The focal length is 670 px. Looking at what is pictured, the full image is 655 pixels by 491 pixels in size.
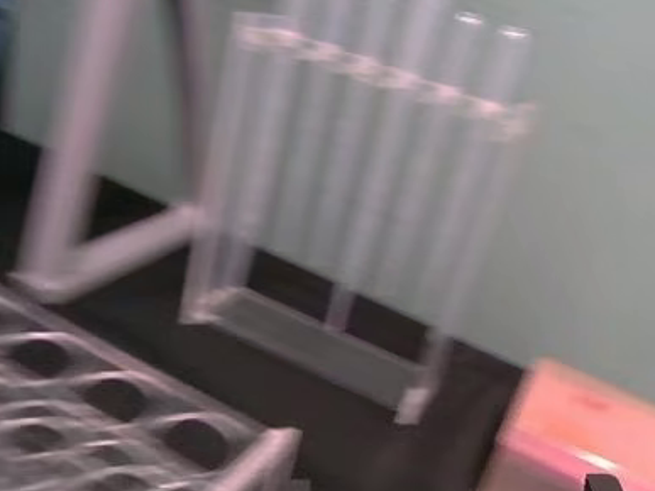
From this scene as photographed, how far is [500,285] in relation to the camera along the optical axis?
2.598ft

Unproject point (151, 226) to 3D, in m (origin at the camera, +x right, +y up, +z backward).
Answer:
(-0.129, 0.014, -0.511)

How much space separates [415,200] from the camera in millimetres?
374

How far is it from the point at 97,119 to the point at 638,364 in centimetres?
64.3

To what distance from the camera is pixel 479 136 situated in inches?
13.19

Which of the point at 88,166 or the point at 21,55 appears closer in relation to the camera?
the point at 88,166

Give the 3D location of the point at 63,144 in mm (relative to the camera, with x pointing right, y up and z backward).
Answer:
(-146, 56, -392)

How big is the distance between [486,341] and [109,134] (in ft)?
1.980

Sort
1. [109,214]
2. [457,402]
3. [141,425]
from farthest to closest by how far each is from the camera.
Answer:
[109,214], [457,402], [141,425]

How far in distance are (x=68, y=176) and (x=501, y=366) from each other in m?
0.307

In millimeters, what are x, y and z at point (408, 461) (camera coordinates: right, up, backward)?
(45, -119, -358)

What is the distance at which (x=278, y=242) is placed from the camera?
911 mm

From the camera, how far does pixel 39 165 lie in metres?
0.599

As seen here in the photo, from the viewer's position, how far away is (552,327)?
779mm

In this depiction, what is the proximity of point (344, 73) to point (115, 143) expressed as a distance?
2.318ft

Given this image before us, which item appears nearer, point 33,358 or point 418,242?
point 33,358

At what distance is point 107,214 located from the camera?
1.795 feet

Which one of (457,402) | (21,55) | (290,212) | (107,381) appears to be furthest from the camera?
(21,55)

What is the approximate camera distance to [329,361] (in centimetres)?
42.0

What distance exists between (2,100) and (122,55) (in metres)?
0.779

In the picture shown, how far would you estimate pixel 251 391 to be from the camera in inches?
15.18

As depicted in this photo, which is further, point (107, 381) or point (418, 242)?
point (418, 242)

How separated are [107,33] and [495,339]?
1.960 ft
